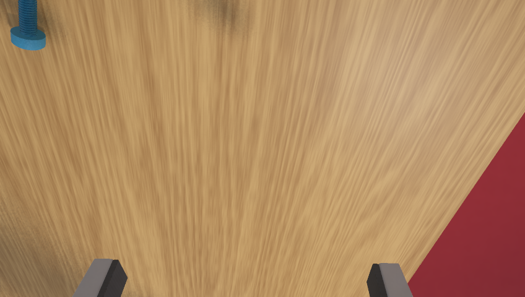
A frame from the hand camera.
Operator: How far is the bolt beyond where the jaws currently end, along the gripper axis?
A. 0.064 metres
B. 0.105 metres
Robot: B
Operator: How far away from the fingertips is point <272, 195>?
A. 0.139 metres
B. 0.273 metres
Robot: A
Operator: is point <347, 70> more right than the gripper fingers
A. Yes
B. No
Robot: A
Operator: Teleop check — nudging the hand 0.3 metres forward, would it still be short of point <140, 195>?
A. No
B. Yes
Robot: A
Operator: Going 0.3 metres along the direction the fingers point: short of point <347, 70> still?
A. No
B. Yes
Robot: A
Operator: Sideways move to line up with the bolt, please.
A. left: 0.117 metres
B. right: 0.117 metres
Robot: A
